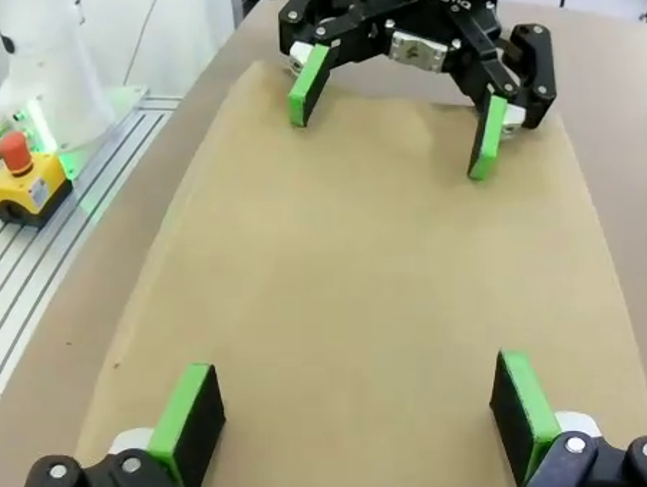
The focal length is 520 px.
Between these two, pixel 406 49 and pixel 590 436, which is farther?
pixel 406 49

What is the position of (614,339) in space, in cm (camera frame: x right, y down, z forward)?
(10.3, 3.6, 16.4)

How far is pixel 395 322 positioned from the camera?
176 millimetres

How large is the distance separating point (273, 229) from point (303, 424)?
0.085 m

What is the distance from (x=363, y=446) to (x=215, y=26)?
185.2cm

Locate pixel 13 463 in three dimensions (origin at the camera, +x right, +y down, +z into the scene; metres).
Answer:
(-0.161, 0.115, 0.221)

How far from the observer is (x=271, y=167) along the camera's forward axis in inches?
9.23

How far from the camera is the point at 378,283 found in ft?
0.616

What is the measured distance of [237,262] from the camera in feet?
0.640

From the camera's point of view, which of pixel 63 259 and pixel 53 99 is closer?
pixel 63 259

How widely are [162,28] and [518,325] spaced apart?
174.7 cm

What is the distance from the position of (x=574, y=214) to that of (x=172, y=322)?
0.568 ft

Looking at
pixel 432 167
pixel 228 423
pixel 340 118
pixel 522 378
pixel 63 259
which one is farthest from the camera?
pixel 63 259

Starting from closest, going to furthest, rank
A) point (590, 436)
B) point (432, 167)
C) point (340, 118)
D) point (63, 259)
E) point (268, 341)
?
point (590, 436)
point (268, 341)
point (432, 167)
point (340, 118)
point (63, 259)

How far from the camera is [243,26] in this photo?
0.602 m

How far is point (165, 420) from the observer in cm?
12.0

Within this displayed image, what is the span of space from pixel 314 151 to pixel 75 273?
187 mm

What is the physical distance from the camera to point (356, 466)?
5.50 inches

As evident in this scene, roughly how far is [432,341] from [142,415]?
97 mm

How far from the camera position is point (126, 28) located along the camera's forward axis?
5.135ft

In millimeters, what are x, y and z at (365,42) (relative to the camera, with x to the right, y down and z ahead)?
(22, -109, 268)

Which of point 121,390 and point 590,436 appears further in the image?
point 121,390

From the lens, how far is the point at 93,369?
0.265 metres
